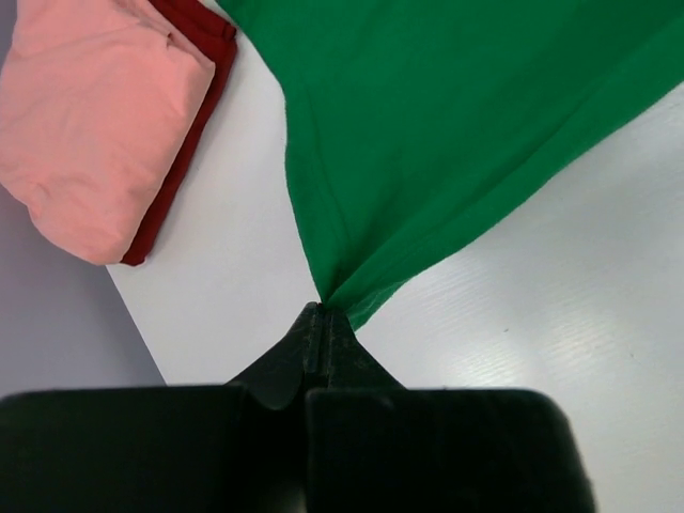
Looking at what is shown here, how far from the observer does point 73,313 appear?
1.518ft

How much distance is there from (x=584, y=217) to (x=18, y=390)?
0.507 m

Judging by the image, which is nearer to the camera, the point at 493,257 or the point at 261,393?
the point at 261,393

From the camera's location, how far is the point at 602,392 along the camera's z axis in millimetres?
295

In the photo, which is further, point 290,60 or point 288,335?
point 290,60

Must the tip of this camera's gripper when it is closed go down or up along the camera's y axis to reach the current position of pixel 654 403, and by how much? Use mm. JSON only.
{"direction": "down", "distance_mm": 80}

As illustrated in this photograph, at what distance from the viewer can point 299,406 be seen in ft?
0.142

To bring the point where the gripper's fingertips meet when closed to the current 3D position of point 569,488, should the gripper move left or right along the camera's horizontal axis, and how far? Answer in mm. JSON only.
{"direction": "right", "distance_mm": 22}

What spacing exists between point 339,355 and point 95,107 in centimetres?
38.2

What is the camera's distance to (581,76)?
25.7cm

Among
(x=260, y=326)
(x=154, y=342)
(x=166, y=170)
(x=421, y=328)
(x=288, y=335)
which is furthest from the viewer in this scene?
(x=154, y=342)

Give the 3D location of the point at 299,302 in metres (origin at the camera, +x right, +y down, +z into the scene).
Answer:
(-0.042, 0.037, 0.386)

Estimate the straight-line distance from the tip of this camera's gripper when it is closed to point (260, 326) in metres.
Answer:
0.274

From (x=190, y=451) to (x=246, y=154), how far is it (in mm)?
380

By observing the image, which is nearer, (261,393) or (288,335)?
(261,393)

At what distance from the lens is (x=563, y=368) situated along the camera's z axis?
303 millimetres

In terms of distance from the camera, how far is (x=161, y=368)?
0.474 meters

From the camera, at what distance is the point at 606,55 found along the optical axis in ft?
0.829

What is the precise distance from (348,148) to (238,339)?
0.224m

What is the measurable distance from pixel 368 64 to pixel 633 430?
0.327 metres

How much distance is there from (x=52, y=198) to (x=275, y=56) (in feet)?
0.831

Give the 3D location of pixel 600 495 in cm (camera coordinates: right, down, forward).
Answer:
(18.9, 17.2, 30.6)

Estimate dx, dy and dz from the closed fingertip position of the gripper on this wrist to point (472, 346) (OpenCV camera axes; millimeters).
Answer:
(106, 50, 178)

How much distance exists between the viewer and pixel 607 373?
29.2 centimetres

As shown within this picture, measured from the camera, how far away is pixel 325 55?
0.332 metres

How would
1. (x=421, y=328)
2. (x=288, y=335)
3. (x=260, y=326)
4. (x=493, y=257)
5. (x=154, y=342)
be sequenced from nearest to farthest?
(x=288, y=335) < (x=493, y=257) < (x=421, y=328) < (x=260, y=326) < (x=154, y=342)

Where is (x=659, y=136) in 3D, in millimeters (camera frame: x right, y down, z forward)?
(198, -79, 260)
